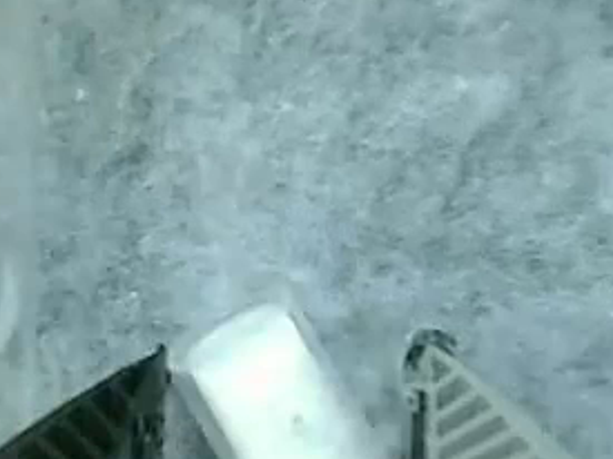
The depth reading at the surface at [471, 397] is 118 mm.
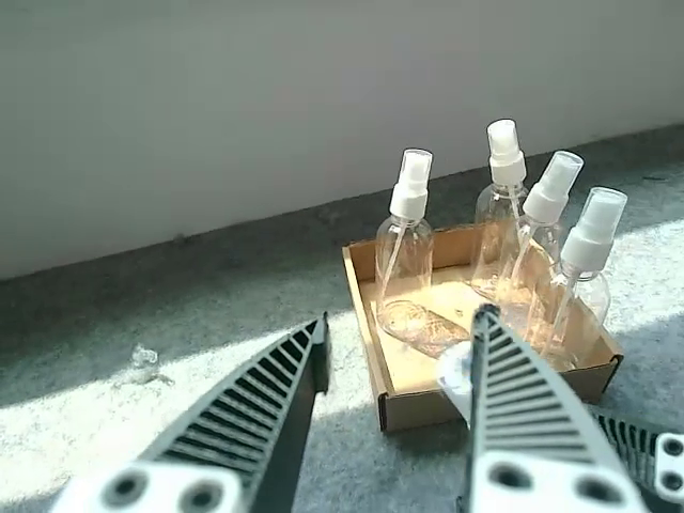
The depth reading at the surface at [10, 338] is 412 mm.
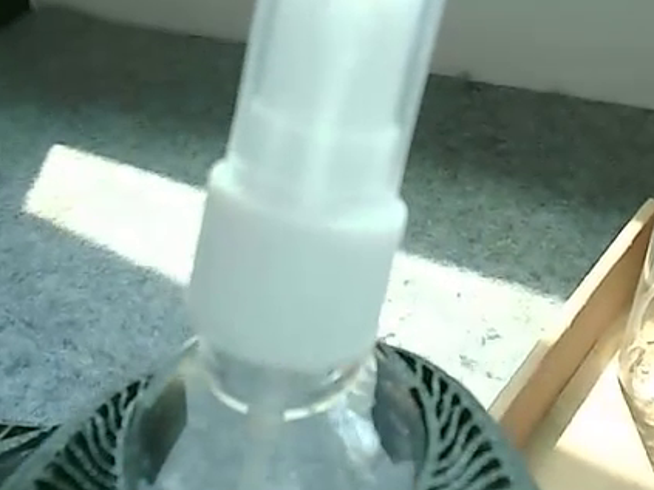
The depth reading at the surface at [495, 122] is 431 mm.
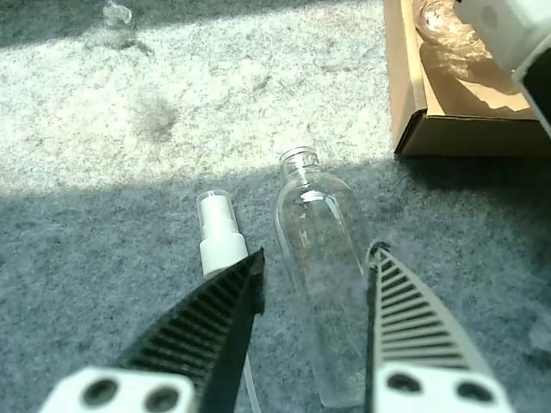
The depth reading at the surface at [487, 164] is 205 mm.
